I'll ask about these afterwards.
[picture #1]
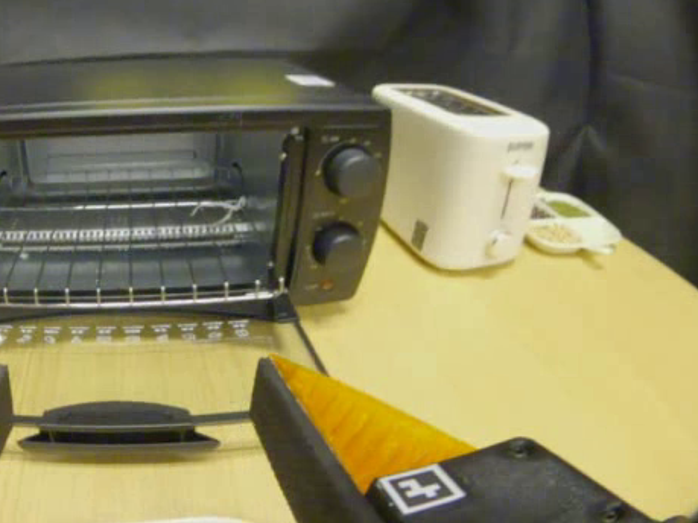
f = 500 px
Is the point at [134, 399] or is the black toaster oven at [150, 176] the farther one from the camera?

The black toaster oven at [150, 176]

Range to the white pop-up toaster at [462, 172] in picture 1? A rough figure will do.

Around 17 inches

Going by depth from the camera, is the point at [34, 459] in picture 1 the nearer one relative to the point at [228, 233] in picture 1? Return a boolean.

True

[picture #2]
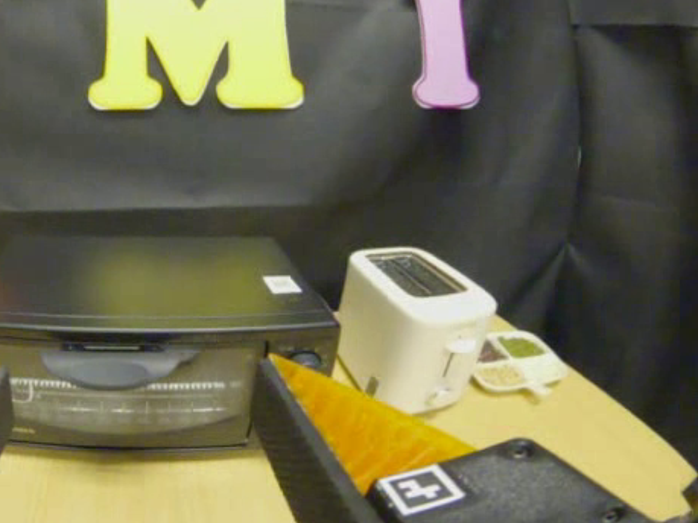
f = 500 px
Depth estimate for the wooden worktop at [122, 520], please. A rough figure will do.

Around 14 inches

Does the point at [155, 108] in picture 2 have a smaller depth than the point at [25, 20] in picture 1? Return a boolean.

False

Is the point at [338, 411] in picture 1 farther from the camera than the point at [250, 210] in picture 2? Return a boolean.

False

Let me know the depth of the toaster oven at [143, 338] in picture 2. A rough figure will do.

Around 14 inches

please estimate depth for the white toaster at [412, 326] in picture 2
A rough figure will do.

Around 20 inches

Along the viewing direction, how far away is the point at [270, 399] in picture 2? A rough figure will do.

Around 6 inches

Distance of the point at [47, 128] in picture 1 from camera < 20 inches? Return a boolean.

True

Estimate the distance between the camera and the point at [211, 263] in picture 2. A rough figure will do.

Around 19 inches

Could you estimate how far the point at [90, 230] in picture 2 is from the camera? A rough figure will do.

Around 26 inches

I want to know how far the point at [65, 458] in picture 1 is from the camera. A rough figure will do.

Around 10 inches

